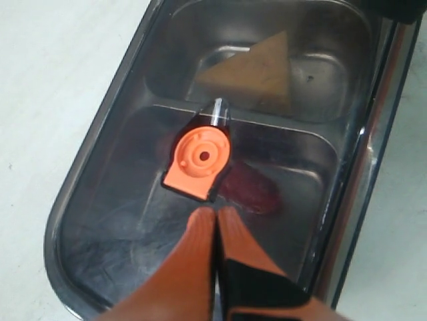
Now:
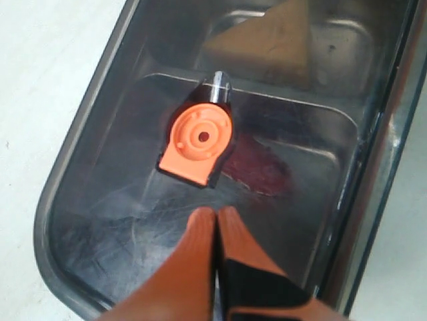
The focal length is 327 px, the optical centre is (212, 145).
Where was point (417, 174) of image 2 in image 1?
[393, 195]
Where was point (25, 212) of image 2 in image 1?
[26, 232]
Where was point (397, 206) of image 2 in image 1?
[377, 225]
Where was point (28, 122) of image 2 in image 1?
[31, 145]
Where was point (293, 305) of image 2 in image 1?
on the gripper
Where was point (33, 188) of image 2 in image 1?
[34, 209]
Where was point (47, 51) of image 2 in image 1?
[51, 79]
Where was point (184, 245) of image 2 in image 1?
on the gripper
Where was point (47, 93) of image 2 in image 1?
[50, 118]
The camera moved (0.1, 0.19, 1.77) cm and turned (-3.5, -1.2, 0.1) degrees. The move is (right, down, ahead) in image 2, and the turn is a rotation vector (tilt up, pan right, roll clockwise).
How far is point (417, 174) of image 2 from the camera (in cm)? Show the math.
In image 1: (393, 195)
Lens distortion: small
Corrected for the turn = (393, 195) rotated by (3.5, 1.2, -0.1) degrees = (401, 175)
Parallax in x = 401 − 417 = -16 px
Pixels from centre = 401 − 212 = 189 px
Depth = (focal length × move right − pixels from centre × move ahead) ÷ parallax = (327 × 0.1 − 189 × 1.77) ÷ (-16) = (32.7 − 334.53) ÷ (-16) = -301.83 ÷ (-16) = 18.9 cm
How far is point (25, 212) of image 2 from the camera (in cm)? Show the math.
In image 1: (26, 232)
Lens distortion: small
Corrected for the turn = (26, 232) rotated by (3.5, 1.2, -0.1) degrees = (38, 210)
Parallax in x = 38 − 25 = 13 px
Pixels from centre = 38 − 212 = -174 px
Depth = (focal length × move right − pixels from centre × move ahead) ÷ parallax = (327 × 0.1 − (-174) × 1.77) ÷ 13 = (32.7 − (-307.98)) ÷ 13 = 340.68 ÷ 13 = 26.2 cm
